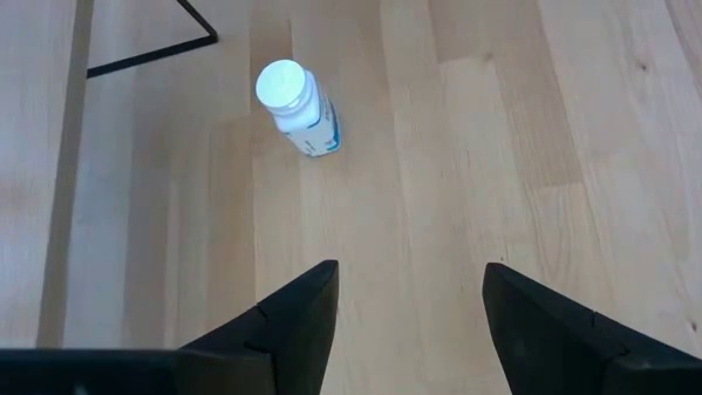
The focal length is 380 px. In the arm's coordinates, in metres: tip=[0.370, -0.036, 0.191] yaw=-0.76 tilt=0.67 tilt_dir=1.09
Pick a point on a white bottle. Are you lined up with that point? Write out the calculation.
White bottle: pixel (298, 108)
Where the gripper would land if lowered straight down: (449, 310)
Gap right in the image ~ -0.096 m
Gap up in the image ~ 0.142 m
Image right, in the arm's axes = (cos(yaw), sin(yaw)) = (cos(-0.76), sin(-0.76)) = (0.725, -0.689)
Image up, in the arm's axes = (-sin(yaw), cos(yaw)) = (0.689, 0.725)
Move = gap right * image right + gap up * image up = -0.096 * (0.725, -0.689) + 0.142 * (0.689, 0.725) = (0.028, 0.169) m
Goal = tip + move = (0.370, -0.036) + (0.028, 0.169) = (0.398, 0.133) m
Distance to move = sqrt(0.028**2 + 0.169**2) = 0.171 m
Lined up (within 0.02 m)? 0.171 >= 0.02, so no
